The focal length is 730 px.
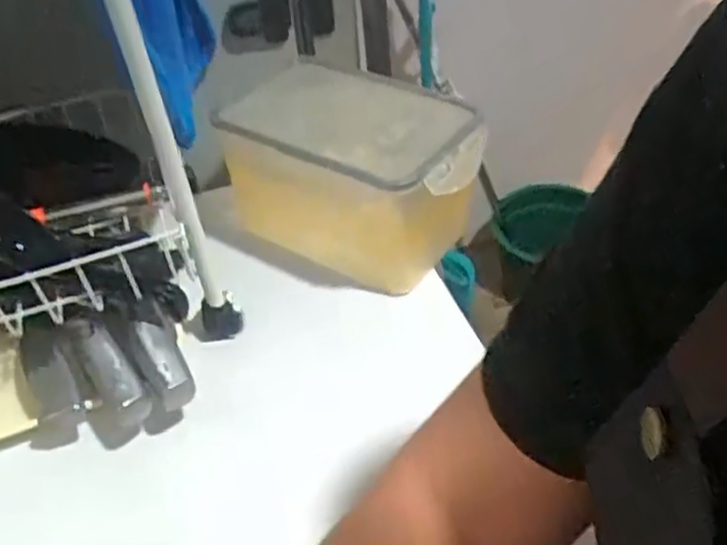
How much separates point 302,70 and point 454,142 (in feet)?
0.630

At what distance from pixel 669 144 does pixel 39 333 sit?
0.437 m

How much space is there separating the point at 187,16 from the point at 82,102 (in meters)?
0.111

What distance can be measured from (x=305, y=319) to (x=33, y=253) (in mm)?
221

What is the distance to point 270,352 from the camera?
2.072 ft

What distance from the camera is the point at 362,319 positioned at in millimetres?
618

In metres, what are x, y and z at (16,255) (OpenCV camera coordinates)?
(-0.236, -0.011, 0.496)

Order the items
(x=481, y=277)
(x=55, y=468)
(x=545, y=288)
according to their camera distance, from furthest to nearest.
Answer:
(x=481, y=277)
(x=55, y=468)
(x=545, y=288)

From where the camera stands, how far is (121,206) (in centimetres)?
55.4

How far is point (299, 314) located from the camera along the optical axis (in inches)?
24.23

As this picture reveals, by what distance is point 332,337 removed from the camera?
635mm

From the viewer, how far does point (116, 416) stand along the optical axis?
46.8cm

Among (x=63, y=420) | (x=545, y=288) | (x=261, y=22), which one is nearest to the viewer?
(x=545, y=288)

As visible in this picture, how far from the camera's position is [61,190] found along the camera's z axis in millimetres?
615

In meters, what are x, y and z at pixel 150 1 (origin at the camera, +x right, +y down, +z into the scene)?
(-0.160, -0.203, 0.546)

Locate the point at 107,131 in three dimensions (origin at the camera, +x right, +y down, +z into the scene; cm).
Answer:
(-22.2, -12.2, 63.1)

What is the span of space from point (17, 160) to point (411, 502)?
1.488ft

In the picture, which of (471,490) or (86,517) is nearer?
(471,490)

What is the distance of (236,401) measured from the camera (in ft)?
2.103

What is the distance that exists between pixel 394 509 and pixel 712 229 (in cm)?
16.6

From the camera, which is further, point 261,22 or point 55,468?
point 261,22

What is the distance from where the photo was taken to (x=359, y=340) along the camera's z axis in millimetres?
636
